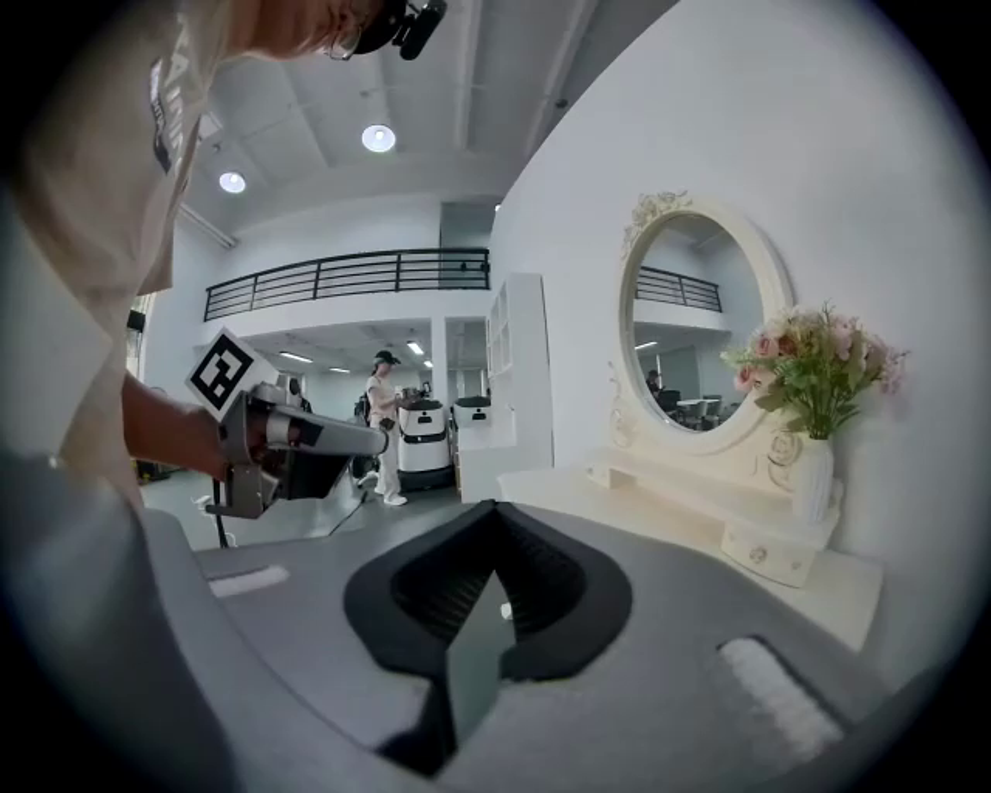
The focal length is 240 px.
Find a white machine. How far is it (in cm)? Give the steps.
Position in the image: (425, 446)
Edge pixels: (399, 446), (447, 442)
Size in the image = sqrt((447 - 399)**2 + (446 - 442)**2) = 48 px
Actual size ~ 51.8 cm
Distance from the camera = focal length * actual size / size in the image = 240 * 51.8 / 48 = 259.0 cm
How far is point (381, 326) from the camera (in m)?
3.182
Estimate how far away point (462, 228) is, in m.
3.499
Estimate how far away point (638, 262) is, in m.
0.618
